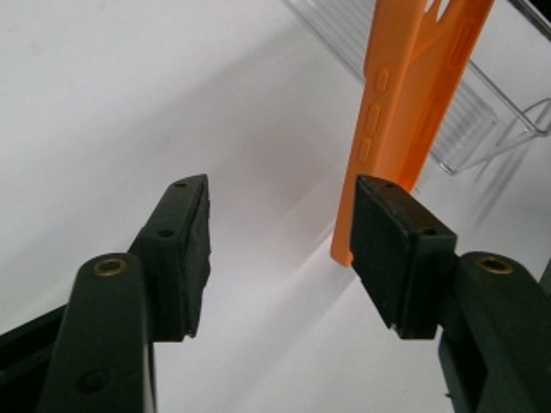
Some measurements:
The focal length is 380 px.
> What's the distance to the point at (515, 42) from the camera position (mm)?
I'd say 393 millimetres.
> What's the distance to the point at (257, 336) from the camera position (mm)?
I'd say 214 millimetres.
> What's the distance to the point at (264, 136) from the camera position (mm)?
I'd say 257 millimetres.
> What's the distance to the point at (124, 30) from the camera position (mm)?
I'd say 245 millimetres.
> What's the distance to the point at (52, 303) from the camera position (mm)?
I'd say 184 millimetres.
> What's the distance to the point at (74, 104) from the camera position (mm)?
I'd say 219 millimetres.
